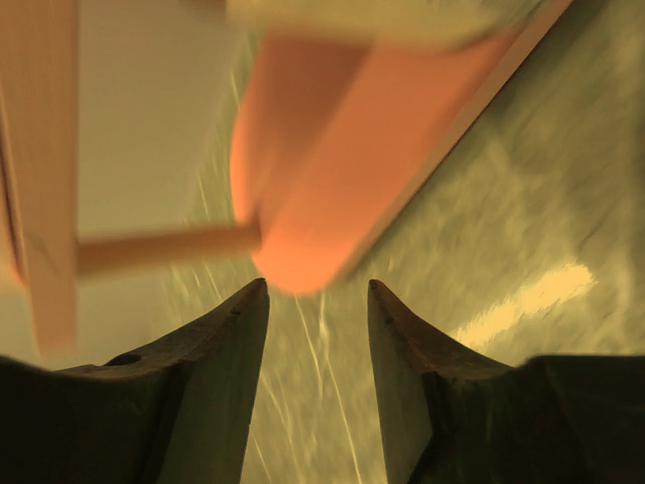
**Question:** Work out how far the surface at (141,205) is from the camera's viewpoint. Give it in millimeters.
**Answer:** About 527 millimetres.

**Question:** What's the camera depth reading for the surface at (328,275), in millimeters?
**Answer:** About 275 millimetres.

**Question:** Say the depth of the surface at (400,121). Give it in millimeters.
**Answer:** About 208 millimetres.

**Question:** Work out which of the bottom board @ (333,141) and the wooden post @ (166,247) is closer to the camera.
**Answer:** The bottom board.

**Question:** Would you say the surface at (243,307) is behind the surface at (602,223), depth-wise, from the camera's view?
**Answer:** Nope.

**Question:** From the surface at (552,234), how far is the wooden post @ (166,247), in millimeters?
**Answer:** About 252 millimetres.

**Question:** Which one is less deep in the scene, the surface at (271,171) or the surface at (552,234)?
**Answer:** The surface at (552,234).

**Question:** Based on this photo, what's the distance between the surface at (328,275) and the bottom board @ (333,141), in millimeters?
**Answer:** About 90 millimetres.

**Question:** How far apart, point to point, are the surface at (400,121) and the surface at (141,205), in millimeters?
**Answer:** About 431 millimetres.

